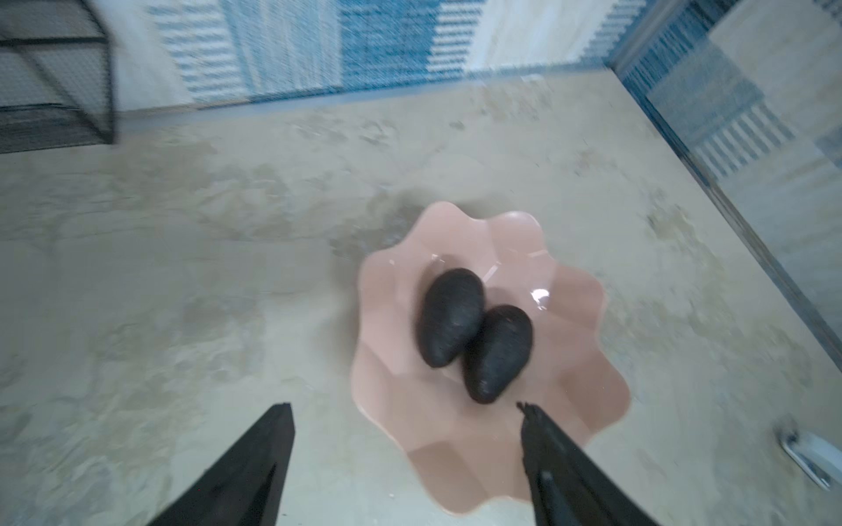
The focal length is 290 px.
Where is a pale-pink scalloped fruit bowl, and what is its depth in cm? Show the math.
Pixel: (457, 437)
Edges: (384, 431), (579, 269)
Size in pixels = √((579 - 384)² + (431 - 269)²) = 254 px
Actual size ≈ 23.9 cm
Depth = focal length · actual size / size in pixels = 290 · 23.9 / 254 = 27.3 cm
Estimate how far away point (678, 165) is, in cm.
49.3
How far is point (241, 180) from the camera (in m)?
0.35
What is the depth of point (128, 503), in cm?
22.7
